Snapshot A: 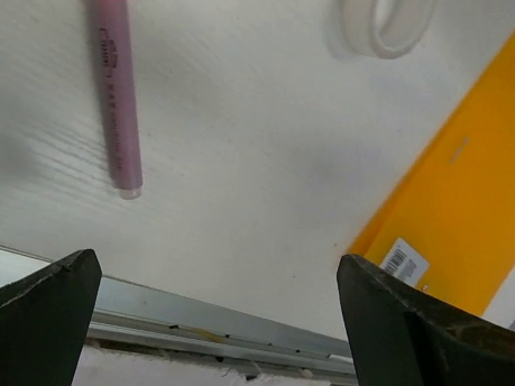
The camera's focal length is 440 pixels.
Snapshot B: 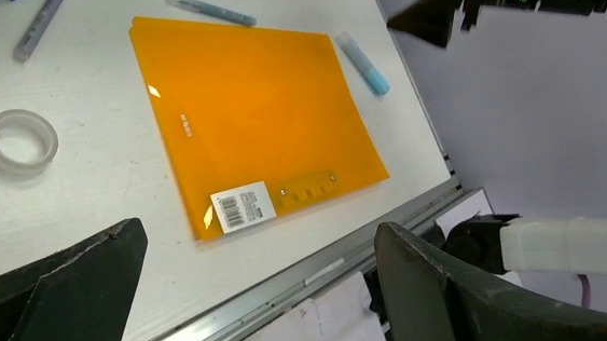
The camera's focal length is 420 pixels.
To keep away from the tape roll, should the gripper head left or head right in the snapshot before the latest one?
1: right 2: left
2
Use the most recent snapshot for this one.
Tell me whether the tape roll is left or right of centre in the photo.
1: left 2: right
1
